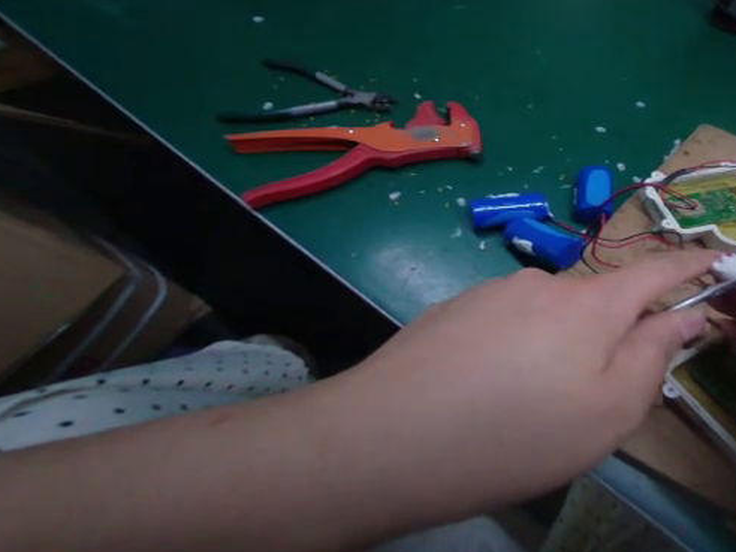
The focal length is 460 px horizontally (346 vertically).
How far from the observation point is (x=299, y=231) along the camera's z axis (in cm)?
34.2

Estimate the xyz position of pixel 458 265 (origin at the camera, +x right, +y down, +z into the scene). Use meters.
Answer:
(0.056, -0.008, 0.307)

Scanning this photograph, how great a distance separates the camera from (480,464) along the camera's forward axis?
0.12 meters

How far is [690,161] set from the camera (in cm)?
28.7

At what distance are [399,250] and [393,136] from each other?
0.11m

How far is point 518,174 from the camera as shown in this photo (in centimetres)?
33.0

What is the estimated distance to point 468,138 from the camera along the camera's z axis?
1.082 ft

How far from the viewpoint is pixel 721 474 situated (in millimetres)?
202

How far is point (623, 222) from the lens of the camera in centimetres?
27.3

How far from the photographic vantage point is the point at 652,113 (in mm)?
338

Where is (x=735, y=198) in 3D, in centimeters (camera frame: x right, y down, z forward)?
(24.3, -6.4, 25.2)

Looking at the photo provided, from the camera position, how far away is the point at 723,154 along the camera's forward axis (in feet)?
0.93

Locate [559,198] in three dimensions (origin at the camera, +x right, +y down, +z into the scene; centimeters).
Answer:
(13.2, -7.2, 31.2)
